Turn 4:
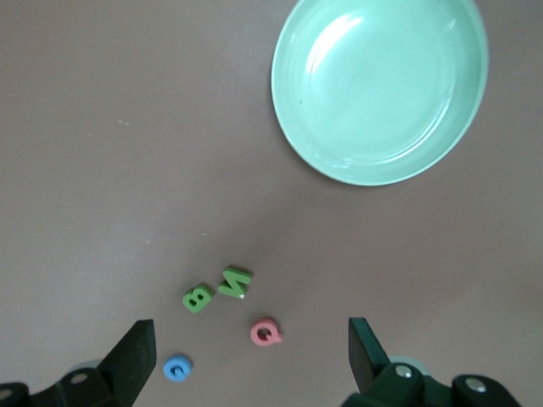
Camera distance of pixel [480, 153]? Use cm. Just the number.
34.5
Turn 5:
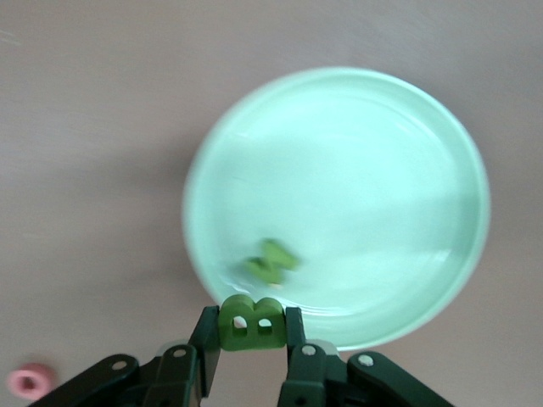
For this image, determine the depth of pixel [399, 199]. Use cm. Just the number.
23.6
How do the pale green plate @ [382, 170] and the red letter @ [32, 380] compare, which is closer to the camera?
pale green plate
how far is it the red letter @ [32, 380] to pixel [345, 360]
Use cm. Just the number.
28.1
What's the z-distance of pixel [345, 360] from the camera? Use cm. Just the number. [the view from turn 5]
27.5
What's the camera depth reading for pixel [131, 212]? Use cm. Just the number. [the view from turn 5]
24.9
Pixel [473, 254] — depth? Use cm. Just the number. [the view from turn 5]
22.1
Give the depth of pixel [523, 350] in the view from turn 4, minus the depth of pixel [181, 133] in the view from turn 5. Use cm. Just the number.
17.6
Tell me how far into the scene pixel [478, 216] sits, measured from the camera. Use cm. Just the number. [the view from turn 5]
21.6
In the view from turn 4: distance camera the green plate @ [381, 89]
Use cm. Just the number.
32.5
